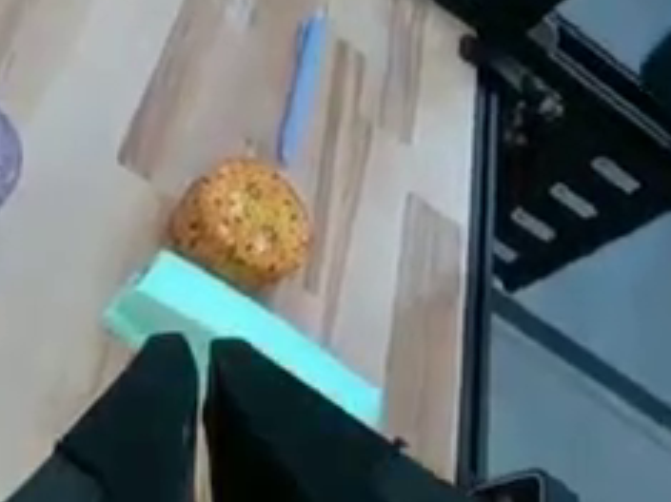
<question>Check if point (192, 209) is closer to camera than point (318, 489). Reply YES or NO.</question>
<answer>NO</answer>
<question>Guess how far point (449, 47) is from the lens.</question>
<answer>roughly 778 mm</answer>
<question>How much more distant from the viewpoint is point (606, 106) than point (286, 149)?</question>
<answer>roughly 266 mm</answer>
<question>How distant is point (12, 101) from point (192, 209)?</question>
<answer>roughly 107 mm</answer>
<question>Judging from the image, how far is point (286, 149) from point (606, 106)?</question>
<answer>roughly 369 mm</answer>
